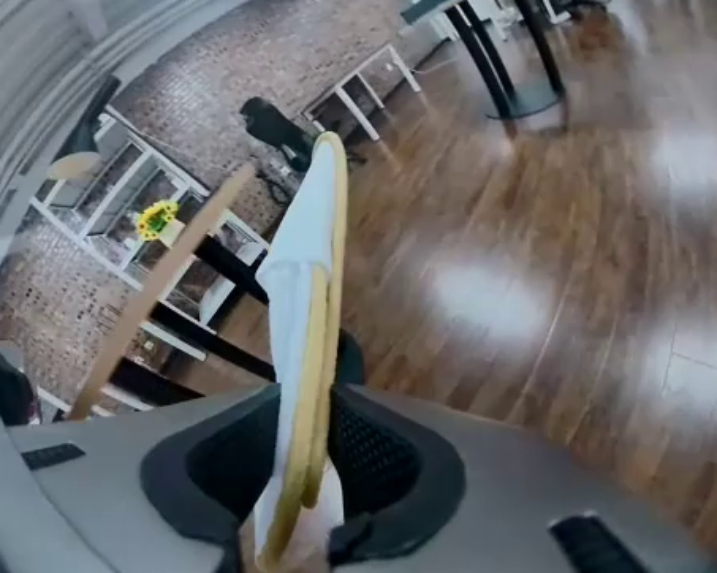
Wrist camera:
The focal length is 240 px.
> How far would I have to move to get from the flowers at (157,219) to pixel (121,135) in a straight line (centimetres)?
about 210.2cm
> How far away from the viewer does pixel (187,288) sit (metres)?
about 2.431m
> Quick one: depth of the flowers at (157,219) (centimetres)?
about 64.5cm
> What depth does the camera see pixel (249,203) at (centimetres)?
about 262.0cm
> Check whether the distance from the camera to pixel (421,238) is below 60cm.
no
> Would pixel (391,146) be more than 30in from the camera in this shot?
yes
